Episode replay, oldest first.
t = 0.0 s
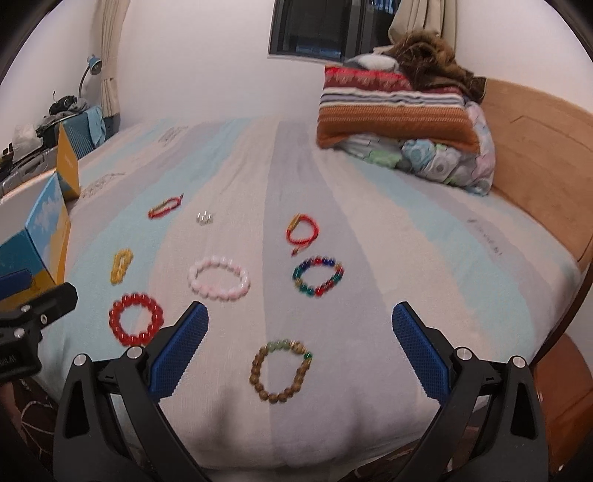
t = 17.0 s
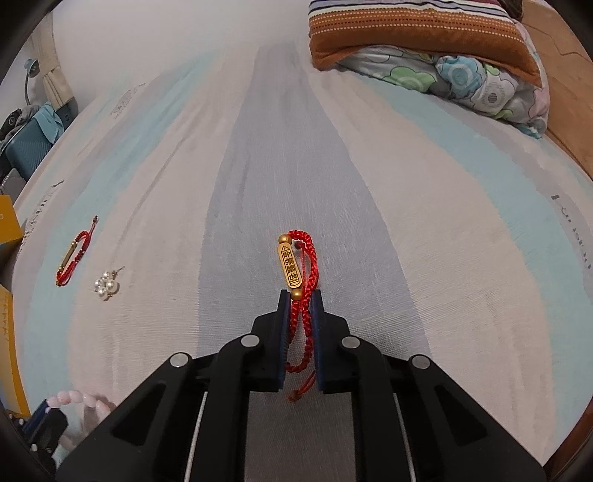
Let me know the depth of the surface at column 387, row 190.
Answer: 0.205 meters
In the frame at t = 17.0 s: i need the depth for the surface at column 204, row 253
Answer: 0.166 meters
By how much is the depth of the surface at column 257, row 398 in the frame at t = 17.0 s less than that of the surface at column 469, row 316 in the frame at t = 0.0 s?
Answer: 0.132 meters
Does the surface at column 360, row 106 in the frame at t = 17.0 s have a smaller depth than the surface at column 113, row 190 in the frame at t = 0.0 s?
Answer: yes
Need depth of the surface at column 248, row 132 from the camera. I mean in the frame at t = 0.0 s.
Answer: 0.956 meters
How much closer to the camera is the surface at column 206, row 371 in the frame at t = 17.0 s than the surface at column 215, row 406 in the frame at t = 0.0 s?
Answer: 0.079 meters
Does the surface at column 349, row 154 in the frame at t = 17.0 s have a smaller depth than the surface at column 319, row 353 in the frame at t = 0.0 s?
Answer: no
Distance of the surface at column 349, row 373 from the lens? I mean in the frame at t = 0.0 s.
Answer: 0.186 meters
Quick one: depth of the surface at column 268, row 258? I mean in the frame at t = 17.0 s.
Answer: 0.162 meters
